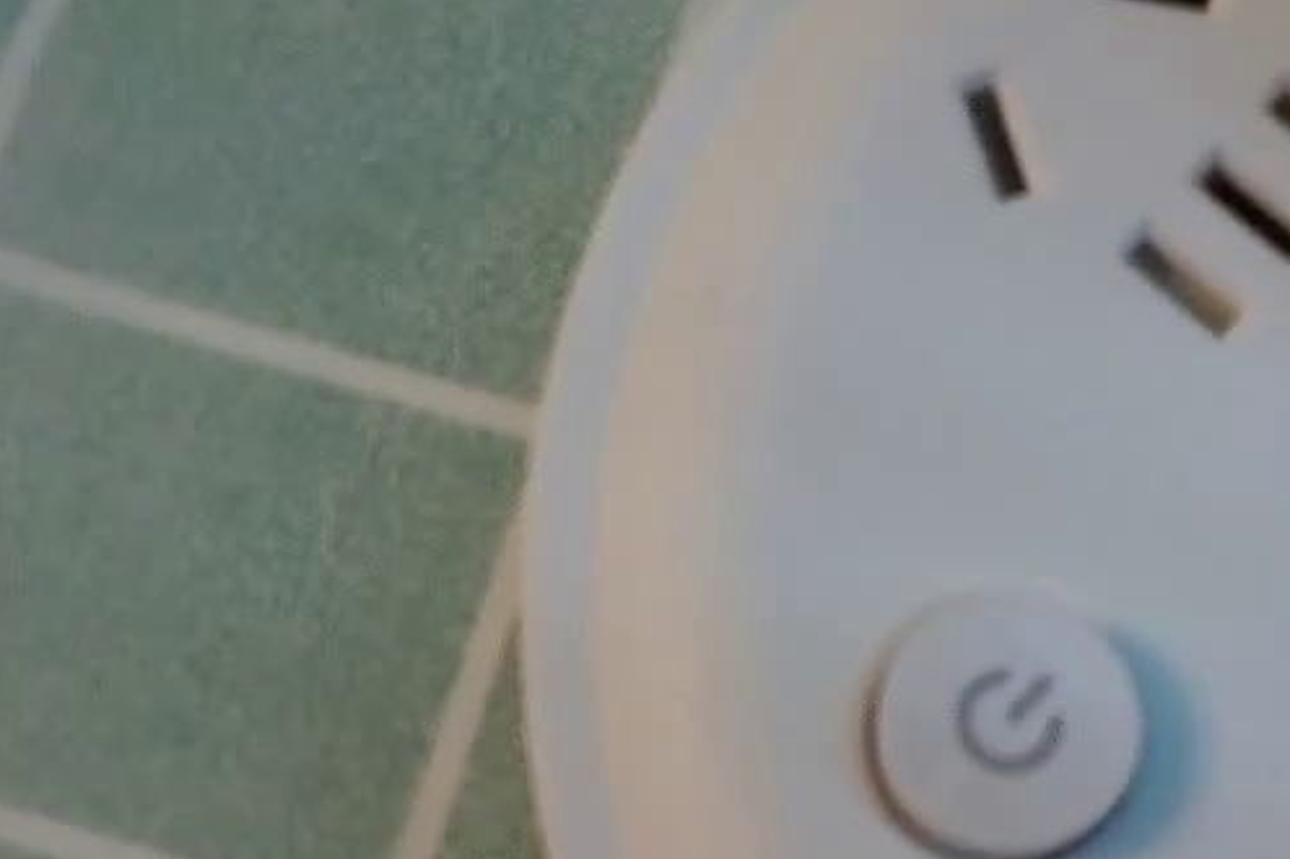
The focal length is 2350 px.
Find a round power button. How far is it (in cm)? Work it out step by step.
Location: (1005, 694)
Edges: (870, 729), (1143, 729)
Size in the image = 1143 − 870 = 273 px
Physical size ≈ 1.5 cm
Depth = focal length × physical size / size in the image = 2350 × 1.5 / 273 = 12.9 cm
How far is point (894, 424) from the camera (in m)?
0.138
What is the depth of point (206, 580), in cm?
16.6
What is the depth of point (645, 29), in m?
0.173
